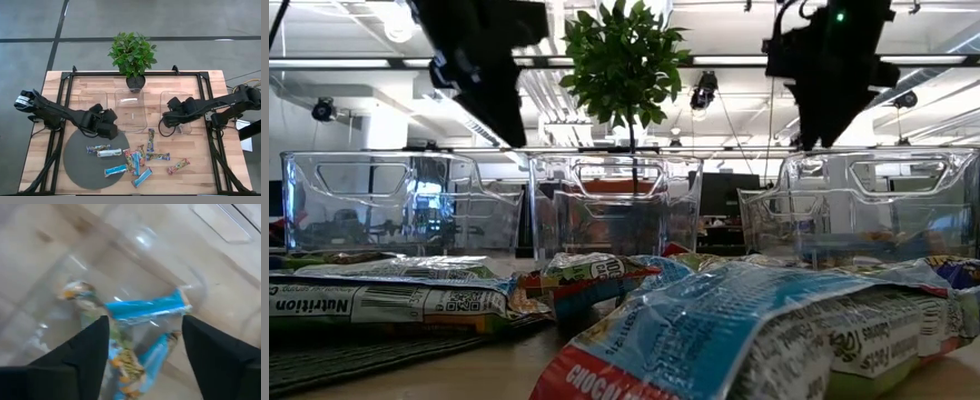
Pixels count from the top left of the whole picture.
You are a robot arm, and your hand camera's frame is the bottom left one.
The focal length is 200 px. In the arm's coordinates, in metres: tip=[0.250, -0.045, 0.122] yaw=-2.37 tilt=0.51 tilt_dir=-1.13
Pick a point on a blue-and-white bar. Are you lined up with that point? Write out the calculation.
Blue-and-white bar: pixel (147, 308)
Going straight down, the gripper lands at: (123, 320)
Error right in the image ≈ 0.027 m
Error up in the image ≈ 0.014 m
Image right, in the arm's axes = (cos(yaw), sin(yaw)) = (cos(-2.37), sin(-2.37)) = (-0.717, -0.697)
Image up, in the arm's axes = (-sin(yaw), cos(yaw)) = (0.697, -0.717)
Move = error right · image right + error up · image up = 0.027 · (-0.717, -0.697) + 0.014 · (0.697, -0.717) = (-0.010, -0.029) m
Goal = tip + move = (0.250, -0.045) + (-0.010, -0.029) = (0.240, -0.074) m
Distance to move = √((-0.010)² + (-0.029)²) = 0.031 m
Lined up (within 0.02 m)? 0.031 ≥ 0.02, so no
